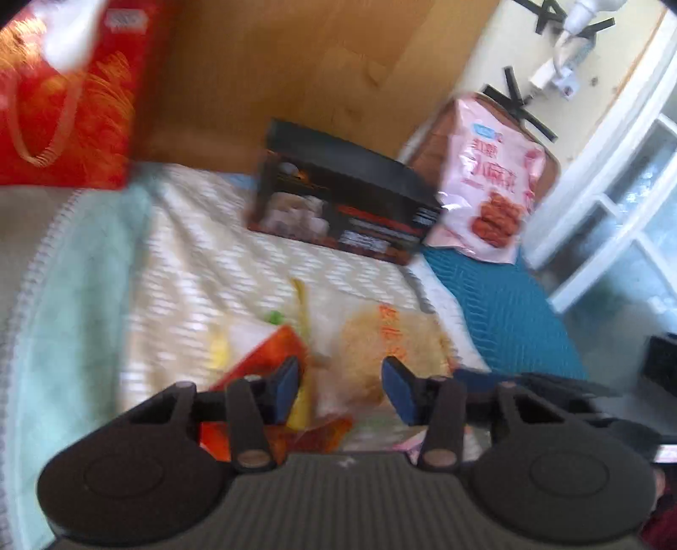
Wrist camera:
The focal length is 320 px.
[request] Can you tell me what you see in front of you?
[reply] I see my black gripper facing several packaged items, with a dark box, a pink packet and a red bag further back on patterned cloths.
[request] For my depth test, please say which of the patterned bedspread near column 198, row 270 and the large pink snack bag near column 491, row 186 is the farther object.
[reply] the large pink snack bag
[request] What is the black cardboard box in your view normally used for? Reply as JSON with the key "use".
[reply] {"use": "holding and packaging goods"}
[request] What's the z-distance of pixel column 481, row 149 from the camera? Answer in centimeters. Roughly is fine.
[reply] 37 centimeters
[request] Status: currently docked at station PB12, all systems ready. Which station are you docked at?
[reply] PB12
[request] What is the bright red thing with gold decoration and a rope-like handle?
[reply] A gift bag
